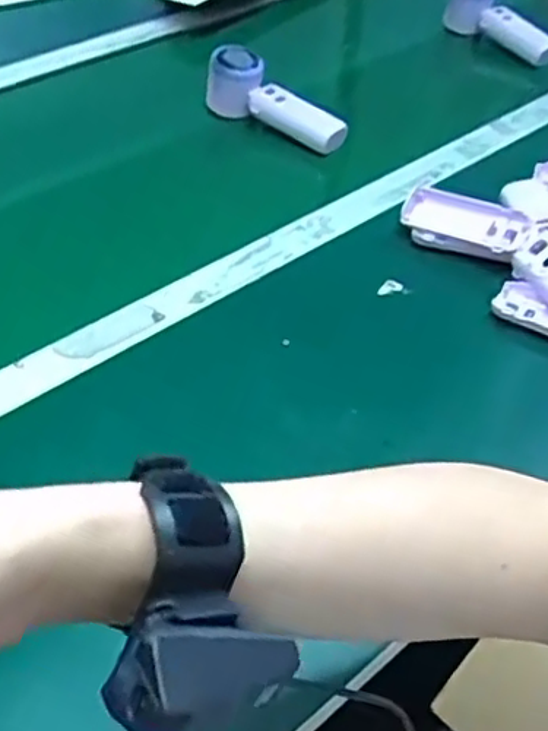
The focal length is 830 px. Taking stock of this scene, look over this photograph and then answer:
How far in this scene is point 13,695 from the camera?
1.389 ft

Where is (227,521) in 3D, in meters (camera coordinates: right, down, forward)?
(-0.017, 0.057, 0.296)

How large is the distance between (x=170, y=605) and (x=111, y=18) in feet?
3.085

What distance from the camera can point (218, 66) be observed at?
0.873 meters

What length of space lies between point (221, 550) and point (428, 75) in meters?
0.895

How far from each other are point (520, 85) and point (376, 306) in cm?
51.5

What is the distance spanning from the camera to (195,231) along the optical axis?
92.3 centimetres

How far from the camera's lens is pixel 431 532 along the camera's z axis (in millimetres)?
342

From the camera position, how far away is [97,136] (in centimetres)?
110.2

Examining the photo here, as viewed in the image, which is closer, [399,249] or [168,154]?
[399,249]

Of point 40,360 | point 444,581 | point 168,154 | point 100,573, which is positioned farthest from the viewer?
point 168,154

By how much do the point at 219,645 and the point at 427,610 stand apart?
0.105m

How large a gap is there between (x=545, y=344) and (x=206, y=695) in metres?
0.476

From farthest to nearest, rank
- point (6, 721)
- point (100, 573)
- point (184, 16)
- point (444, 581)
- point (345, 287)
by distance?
point (184, 16)
point (345, 287)
point (6, 721)
point (444, 581)
point (100, 573)

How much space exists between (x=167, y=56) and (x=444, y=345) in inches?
20.87

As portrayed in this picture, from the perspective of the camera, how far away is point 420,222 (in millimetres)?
729

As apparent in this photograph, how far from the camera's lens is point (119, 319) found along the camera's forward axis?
64.5cm

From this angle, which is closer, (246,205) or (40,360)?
(40,360)

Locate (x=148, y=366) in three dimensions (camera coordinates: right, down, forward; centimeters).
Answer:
(-9.2, 0.1, 60.5)

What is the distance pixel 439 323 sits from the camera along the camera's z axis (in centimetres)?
67.4

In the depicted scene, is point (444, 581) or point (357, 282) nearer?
point (444, 581)

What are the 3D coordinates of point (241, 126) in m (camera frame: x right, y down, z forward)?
(-0.034, -0.250, 0.888)

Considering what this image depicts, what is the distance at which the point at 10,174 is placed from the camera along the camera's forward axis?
1.176 metres
